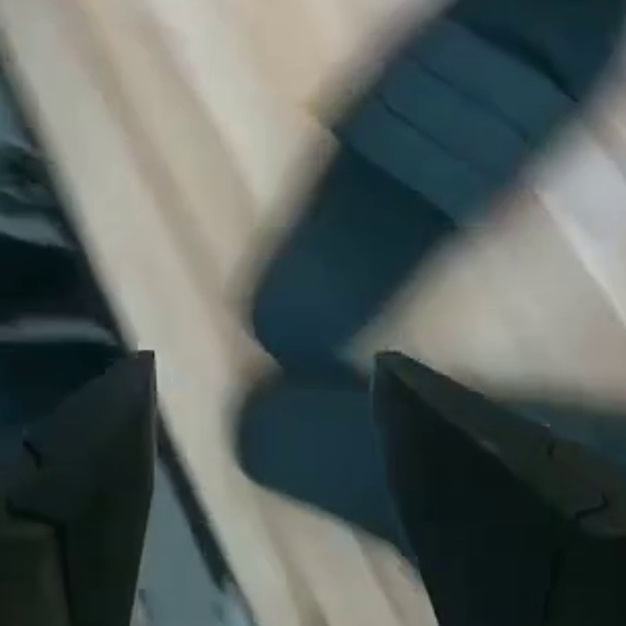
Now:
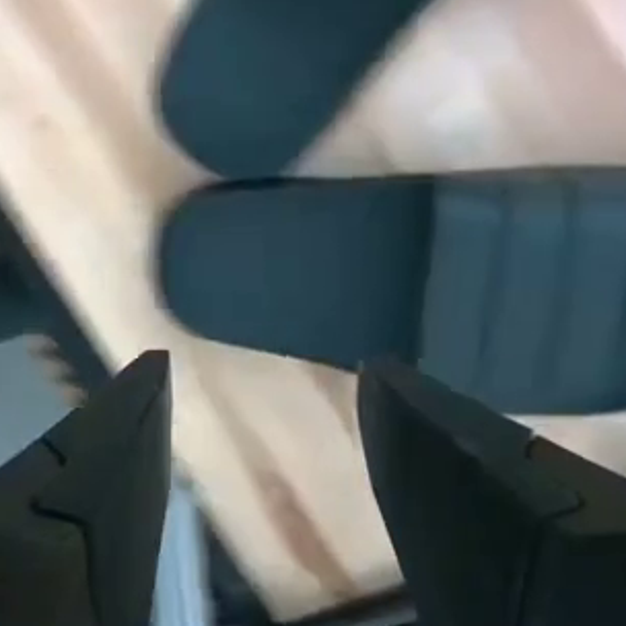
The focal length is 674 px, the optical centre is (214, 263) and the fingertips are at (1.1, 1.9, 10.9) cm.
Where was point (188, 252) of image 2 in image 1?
[261, 422]
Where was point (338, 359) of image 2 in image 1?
[380, 528]
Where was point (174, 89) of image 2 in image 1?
[263, 299]
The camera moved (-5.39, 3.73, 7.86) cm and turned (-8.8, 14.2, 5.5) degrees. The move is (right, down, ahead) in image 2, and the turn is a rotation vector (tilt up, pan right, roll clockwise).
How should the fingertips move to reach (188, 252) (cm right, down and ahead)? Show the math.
Same point in image 1: (261, 422)
Lens distortion: small
With the camera's turn undone = (261, 422) rotated by (8.8, -14.2, -5.5) degrees = (103, 319)
Parallax in x = 103 − 188 = -85 px
Pixels from centre = 103 − 214 = -111 px
Depth = (focal length × move right − pixels from centre × move ahead) / parallax = (674 × (-5.39) − (-111) × 7.86) / (-85) = (-3632.86 − (-872.46)) / (-85) = -2760.4 / (-85) = 32.5 cm
Right of the camera = (x − centre x) × depth / focal length = (188 − 214) × 32.5 / 674 = -1.3 cm
Down from the camera = (y − centre y) × depth / focal length = (252 − 263) × 32.5 / 674 = -0.5 cm
Offset = (right, down, depth) − fingertips = (-1.3, -0.5, 32.5) − (1.1, 1.9, 10.9) = (-2.4, -2.4, 21.6) cm
Would closing now pinch that exact spot? no
